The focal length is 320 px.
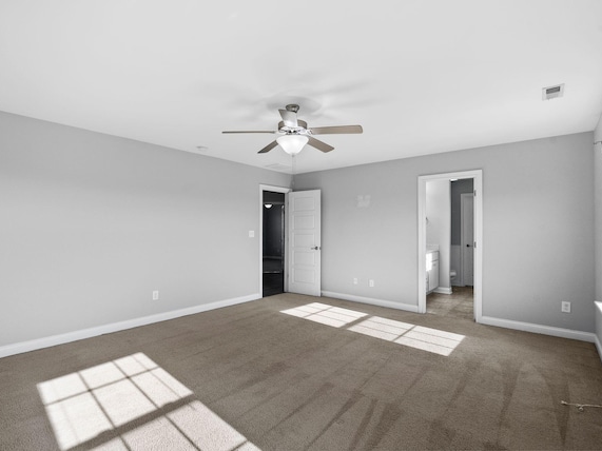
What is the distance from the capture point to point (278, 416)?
89.0 inches

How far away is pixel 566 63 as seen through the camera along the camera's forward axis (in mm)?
2340

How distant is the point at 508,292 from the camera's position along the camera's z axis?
4.35 m

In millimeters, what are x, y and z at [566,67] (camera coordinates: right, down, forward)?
(1944, -1154, 2397)

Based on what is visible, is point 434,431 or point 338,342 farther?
point 338,342

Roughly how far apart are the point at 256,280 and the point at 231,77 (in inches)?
161

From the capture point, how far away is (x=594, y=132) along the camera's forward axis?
3.81 metres

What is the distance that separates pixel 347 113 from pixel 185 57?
64.8 inches

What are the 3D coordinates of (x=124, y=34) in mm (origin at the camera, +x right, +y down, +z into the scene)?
(-1099, -1193, 1999)

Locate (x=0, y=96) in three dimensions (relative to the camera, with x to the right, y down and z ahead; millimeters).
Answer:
(-2742, -1178, 2908)

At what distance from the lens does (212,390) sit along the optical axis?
261 centimetres

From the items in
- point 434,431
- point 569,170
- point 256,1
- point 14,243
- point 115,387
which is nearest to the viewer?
point 256,1

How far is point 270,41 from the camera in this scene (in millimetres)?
2068

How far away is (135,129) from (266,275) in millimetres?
5916

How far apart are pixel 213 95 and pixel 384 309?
13.5 ft

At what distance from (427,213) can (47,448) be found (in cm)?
697

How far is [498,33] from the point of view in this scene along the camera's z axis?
1.98 meters

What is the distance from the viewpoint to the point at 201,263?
508 cm

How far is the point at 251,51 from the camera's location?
218 centimetres

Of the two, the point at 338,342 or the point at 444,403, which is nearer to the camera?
the point at 444,403

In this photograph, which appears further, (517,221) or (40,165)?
(517,221)

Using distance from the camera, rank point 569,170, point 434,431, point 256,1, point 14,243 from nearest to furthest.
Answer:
1. point 256,1
2. point 434,431
3. point 14,243
4. point 569,170

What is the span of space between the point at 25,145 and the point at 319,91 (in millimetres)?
3174
